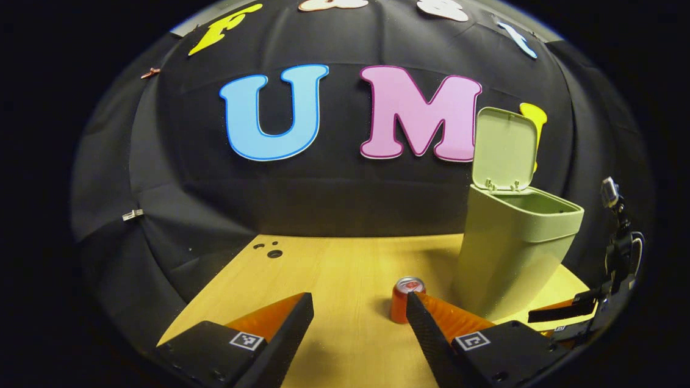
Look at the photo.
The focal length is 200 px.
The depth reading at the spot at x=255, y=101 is 46 centimetres.
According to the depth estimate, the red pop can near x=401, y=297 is 27 centimetres from the camera.
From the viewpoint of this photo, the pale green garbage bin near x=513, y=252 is 17 centimetres away.
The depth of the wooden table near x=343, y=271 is 50 centimetres.
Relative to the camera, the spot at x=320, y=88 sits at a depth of 45 centimetres.
